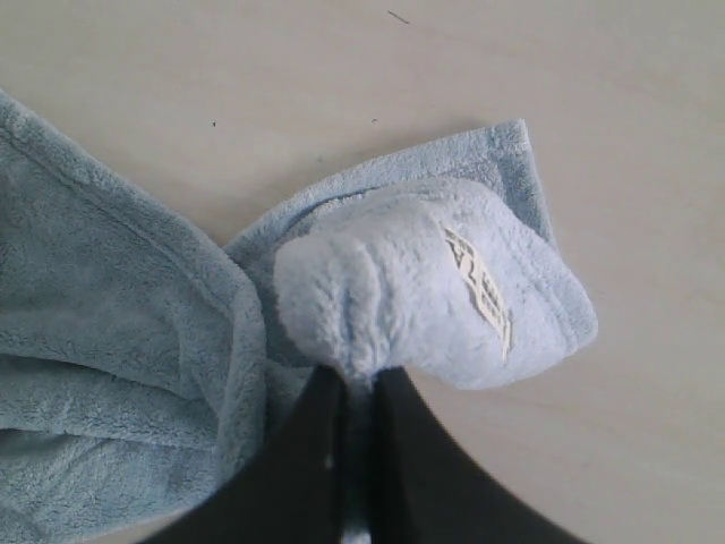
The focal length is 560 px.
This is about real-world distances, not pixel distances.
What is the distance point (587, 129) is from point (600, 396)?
0.543ft

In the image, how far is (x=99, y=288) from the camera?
337 millimetres

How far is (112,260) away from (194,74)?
0.14 meters

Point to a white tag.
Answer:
(483, 290)

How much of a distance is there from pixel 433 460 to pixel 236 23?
15.08 inches

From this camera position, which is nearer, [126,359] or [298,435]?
[298,435]

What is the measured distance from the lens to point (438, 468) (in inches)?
2.99

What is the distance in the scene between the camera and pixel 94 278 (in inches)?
13.35

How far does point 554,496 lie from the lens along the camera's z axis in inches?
11.78

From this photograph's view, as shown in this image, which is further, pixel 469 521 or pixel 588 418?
pixel 588 418

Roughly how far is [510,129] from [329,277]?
0.28 meters

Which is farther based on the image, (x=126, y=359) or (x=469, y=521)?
(x=126, y=359)

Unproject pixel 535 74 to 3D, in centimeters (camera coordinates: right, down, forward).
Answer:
(11.6, -11.7, 37.3)

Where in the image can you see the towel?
(408,283)

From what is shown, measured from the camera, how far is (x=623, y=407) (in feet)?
1.02

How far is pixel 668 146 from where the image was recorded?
35.5cm

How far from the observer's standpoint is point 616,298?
32.9cm

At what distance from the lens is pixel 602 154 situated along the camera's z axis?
0.35 metres

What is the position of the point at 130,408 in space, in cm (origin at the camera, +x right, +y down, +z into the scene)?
(-12.4, 8.5, 30.3)
